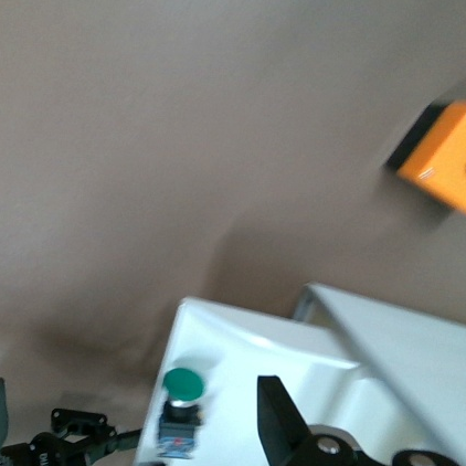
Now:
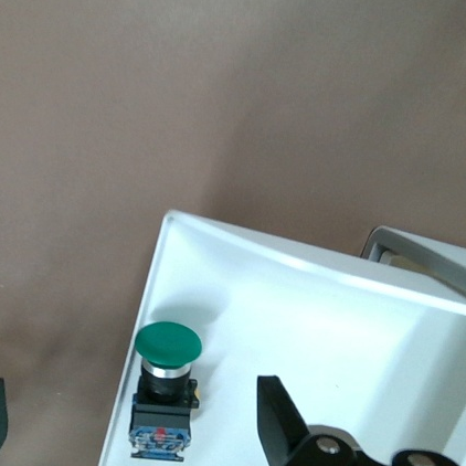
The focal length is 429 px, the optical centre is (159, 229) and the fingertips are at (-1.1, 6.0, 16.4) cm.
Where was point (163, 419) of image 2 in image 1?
[179, 432]
